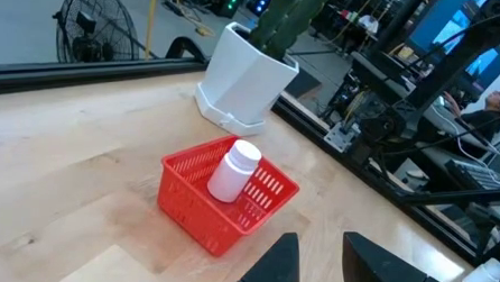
<question>Could you tell me how long the white cylinder @ (234,170) is in the real world?</question>
<answer>79 millimetres</answer>
<question>I'd like to know the width of the white cylinder @ (234,170).</question>
<answer>39 millimetres</answer>
<question>how far is the white cylinder @ (234,170) from the red basket @ (215,220) in real life</question>
<answer>83 millimetres</answer>
<question>What distance is the red basket from the camera at?</question>
<answer>352 millimetres</answer>
